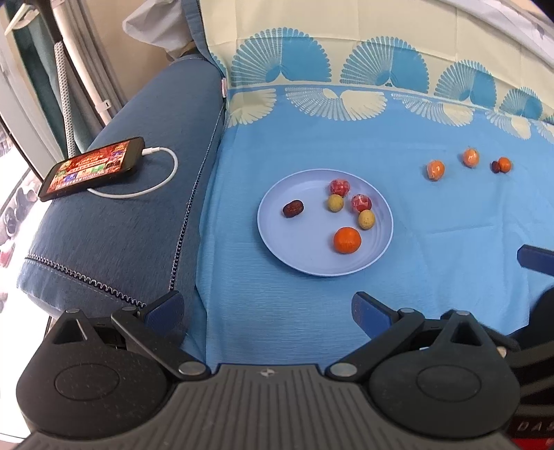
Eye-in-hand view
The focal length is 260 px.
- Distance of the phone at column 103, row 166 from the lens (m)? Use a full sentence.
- In camera coordinates, the phone at column 103, row 166 has a depth of 0.263 metres.
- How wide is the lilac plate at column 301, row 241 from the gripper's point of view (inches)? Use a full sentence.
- The real width of the lilac plate at column 301, row 241 is roughly 7.8 inches.
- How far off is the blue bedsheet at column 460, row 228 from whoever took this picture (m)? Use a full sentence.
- The estimated depth of the blue bedsheet at column 460, row 228 from the camera is 0.342 metres.
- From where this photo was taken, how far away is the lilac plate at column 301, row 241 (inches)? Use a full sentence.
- The distance between the lens and the lilac plate at column 301, row 241 is 14.4 inches.
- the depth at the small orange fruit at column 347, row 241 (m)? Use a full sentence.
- The distance from the camera to the small orange fruit at column 347, row 241 is 0.333 metres.
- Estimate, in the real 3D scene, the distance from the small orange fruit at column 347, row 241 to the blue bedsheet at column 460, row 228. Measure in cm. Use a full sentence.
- The Euclidean distance from the small orange fruit at column 347, row 241 to the blue bedsheet at column 460, row 228 measures 21.5 centimetres.
